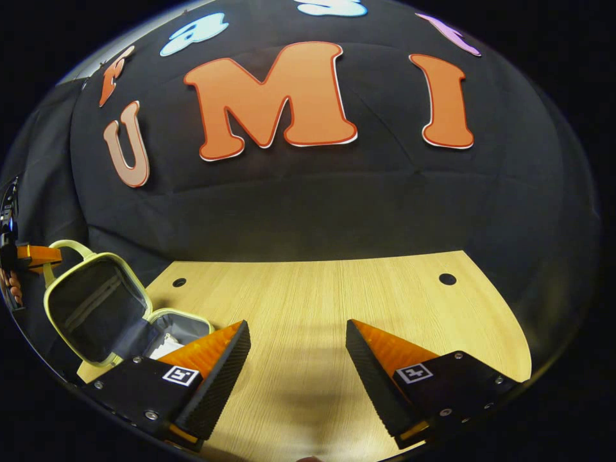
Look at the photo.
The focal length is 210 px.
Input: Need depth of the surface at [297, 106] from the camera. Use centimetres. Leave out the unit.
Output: 34.4
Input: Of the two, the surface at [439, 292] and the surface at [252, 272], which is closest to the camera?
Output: surface at [439, 292]
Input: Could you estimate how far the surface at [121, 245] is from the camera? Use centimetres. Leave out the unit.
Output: 61.1
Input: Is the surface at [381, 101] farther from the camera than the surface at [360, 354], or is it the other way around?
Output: surface at [381, 101]
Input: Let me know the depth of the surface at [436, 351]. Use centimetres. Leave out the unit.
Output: 30.3
